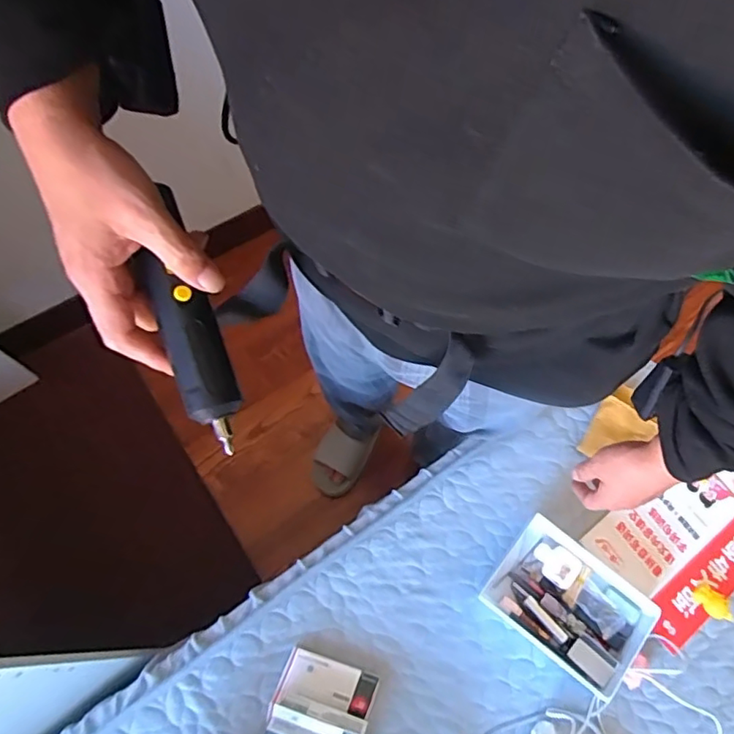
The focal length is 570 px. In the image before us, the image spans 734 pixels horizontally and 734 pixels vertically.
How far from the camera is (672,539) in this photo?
80.8 centimetres

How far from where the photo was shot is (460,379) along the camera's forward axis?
1.318ft

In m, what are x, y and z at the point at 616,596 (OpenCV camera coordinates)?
(0.372, 0.339, 0.775)

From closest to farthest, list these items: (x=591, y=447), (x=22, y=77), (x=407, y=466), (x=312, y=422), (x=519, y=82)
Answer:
(x=519, y=82) < (x=22, y=77) < (x=591, y=447) < (x=407, y=466) < (x=312, y=422)

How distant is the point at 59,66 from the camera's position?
379 mm

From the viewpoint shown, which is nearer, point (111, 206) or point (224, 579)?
point (111, 206)

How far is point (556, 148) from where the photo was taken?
19.9cm

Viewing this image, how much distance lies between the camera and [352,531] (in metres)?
0.86

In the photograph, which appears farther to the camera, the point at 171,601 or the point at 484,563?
the point at 171,601

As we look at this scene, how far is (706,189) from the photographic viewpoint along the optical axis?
0.16 m

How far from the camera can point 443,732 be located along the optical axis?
752mm

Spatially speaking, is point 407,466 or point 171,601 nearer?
point 407,466

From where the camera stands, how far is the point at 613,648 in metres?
0.75

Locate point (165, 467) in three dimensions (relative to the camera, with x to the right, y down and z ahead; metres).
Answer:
(-0.481, 0.261, 1.589)

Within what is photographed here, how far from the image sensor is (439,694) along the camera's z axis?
0.77 m

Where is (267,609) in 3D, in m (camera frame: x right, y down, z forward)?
(-0.122, 0.337, 0.828)

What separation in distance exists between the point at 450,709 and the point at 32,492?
43.12 inches

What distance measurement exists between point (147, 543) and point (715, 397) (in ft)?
4.65

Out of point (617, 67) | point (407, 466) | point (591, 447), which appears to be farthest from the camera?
point (407, 466)

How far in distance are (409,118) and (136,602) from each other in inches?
57.76

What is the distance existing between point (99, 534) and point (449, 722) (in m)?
1.01

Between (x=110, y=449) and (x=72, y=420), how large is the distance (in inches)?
4.28

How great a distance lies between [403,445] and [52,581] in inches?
32.05
